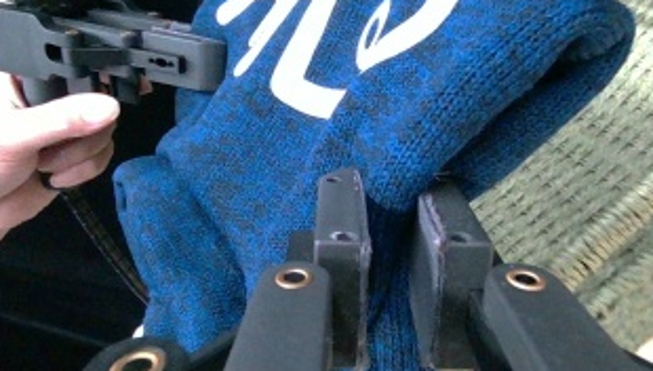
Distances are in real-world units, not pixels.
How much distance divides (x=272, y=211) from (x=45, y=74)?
0.475 feet

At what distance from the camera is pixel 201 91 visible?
0.219 metres

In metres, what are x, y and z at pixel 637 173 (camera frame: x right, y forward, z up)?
(0.189, 0.272, 0.007)

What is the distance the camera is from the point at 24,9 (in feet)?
0.700

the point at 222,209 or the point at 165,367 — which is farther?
the point at 222,209

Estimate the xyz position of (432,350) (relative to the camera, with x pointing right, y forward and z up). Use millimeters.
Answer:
(18, 80, -29)

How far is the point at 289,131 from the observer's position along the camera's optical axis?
0.527 feet

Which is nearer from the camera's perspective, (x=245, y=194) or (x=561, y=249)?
(x=245, y=194)

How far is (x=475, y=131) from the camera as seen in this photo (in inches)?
3.55

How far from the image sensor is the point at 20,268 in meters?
1.078

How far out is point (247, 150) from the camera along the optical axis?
17.3 centimetres

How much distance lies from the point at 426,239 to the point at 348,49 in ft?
0.272

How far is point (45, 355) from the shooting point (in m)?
1.249

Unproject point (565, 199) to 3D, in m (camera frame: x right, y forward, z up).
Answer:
(0.154, 0.291, -0.009)

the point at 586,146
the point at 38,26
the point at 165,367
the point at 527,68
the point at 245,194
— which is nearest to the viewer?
the point at 165,367

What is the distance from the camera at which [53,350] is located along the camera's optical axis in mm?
1251

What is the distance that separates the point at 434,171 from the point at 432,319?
0.029 meters

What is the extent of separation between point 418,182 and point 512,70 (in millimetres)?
28

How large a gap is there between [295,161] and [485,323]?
0.299 feet

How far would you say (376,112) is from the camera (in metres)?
0.103

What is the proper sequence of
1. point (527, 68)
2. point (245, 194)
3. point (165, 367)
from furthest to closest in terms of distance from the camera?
point (245, 194), point (527, 68), point (165, 367)

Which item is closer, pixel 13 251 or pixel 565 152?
pixel 565 152

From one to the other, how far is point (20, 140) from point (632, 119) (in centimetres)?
35.6
